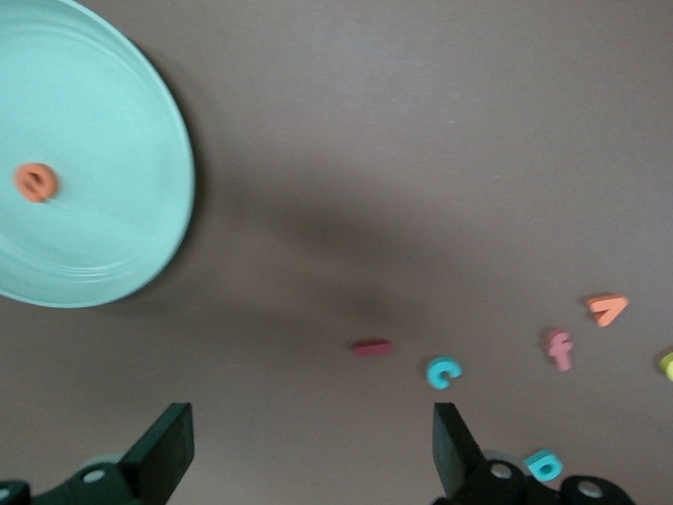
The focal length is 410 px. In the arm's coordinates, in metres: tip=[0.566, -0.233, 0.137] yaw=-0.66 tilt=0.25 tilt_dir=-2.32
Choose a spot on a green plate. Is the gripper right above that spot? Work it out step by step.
Green plate: pixel (87, 109)
Going straight down, the gripper lands at: (329, 277)
Gap right in the picture ≈ -0.155 m
Gap up in the picture ≈ 0.120 m
Picture right, in the arm's axes = (cos(yaw), sin(yaw)) = (cos(-0.66), sin(-0.66)) = (0.790, -0.613)
Picture up, in the arm's axes = (-sin(yaw), cos(yaw)) = (0.613, 0.790)
Move = gap right × picture right + gap up × picture up = -0.155 × (0.790, -0.613) + 0.120 × (0.613, 0.790) = (-0.049, 0.190) m
New position = tip + move = (0.566, -0.233) + (-0.049, 0.190) = (0.517, -0.043) m
Length of the move = √((-0.049)² + 0.190²) = 0.196 m
Lined up (within 0.02 m)? 0.196 ≥ 0.02, so no
